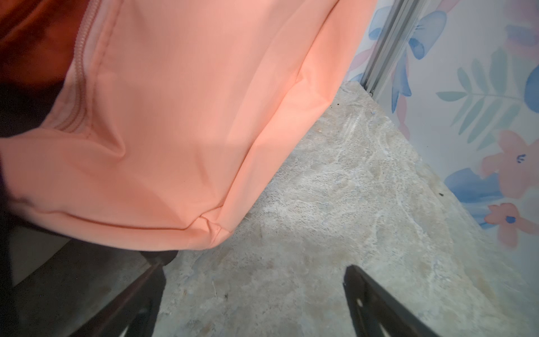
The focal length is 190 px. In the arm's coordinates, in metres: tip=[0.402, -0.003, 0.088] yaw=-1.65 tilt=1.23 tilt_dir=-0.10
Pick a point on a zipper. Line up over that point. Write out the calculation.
Zipper: pixel (72, 122)
Spot straight below the gripper: (254, 308)
Gap right in the picture ≈ -0.102 m
Gap up in the picture ≈ 0.056 m
Picture right, in the arm's axes = (cos(yaw), sin(yaw)) = (cos(-1.65), sin(-1.65)) = (-0.079, -0.997)
Picture up, in the arm's axes = (-sin(yaw), cos(yaw)) = (0.997, -0.079)
Move = gap right × picture right + gap up × picture up = -0.102 × (-0.079, -0.997) + 0.056 × (0.997, -0.079) = (0.064, 0.097) m
New position = tip + move = (0.402, -0.003) + (0.064, 0.097) = (0.466, 0.094) m
Length of the move = √(0.064² + 0.097²) = 0.116 m
Already lined up (within 0.02 m)? 0.116 ≥ 0.02, so no
